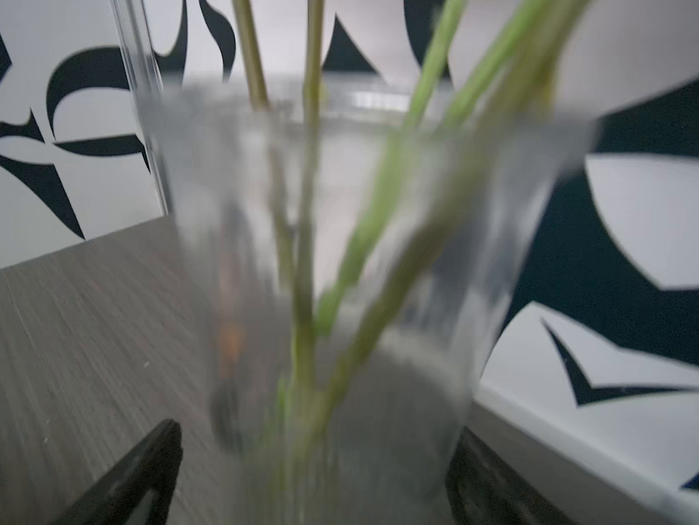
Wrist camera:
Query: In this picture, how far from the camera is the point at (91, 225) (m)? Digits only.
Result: 0.424
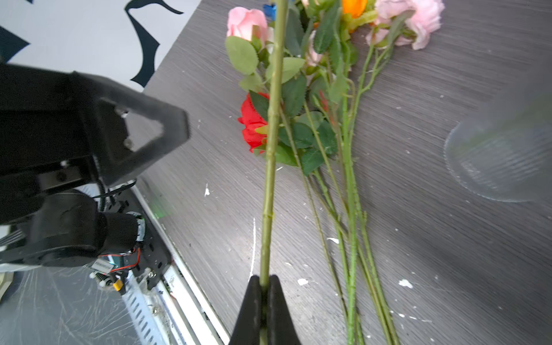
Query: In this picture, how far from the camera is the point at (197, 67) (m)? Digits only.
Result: 0.406
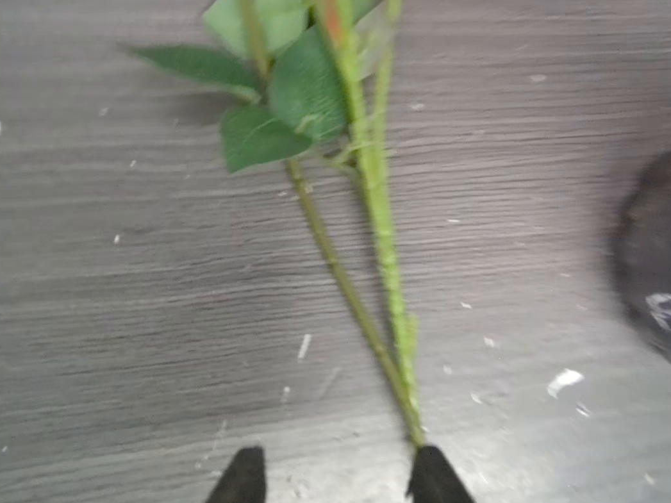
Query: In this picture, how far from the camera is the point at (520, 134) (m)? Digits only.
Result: 0.192
